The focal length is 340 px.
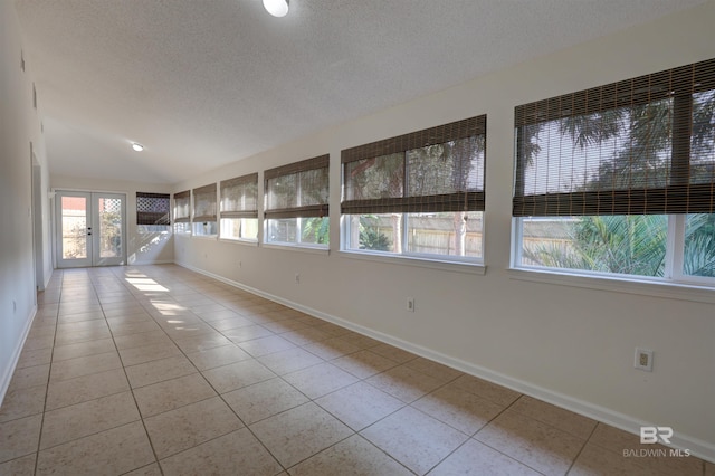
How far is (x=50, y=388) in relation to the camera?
2430 mm

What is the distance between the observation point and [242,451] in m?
1.80

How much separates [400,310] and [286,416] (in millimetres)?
1509

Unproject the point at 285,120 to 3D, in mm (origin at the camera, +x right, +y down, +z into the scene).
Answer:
(-878, -1436, 4125)

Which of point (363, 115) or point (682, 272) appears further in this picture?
point (363, 115)

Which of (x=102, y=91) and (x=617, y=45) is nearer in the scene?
(x=617, y=45)

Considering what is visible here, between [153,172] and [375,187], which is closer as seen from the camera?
[375,187]

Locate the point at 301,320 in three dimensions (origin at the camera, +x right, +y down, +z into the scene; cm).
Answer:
(-70, 102, 421)

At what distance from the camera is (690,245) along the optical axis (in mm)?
1897

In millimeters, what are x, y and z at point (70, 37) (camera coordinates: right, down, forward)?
(-2712, -1898, 3205)

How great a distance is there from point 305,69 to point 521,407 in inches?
126

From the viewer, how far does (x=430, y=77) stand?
2.78 m

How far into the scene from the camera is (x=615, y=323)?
6.73ft

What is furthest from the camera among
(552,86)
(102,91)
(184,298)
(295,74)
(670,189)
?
(184,298)

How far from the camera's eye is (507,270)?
2.53m

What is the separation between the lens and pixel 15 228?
301 centimetres

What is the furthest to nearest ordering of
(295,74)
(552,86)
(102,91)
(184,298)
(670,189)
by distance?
(184,298) → (102,91) → (295,74) → (552,86) → (670,189)

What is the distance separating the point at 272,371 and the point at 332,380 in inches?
20.5

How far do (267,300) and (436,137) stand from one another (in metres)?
3.60

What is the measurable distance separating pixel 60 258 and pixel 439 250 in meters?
9.49

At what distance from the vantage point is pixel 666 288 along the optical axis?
1.88m

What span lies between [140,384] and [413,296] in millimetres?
2302

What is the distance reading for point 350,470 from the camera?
168cm
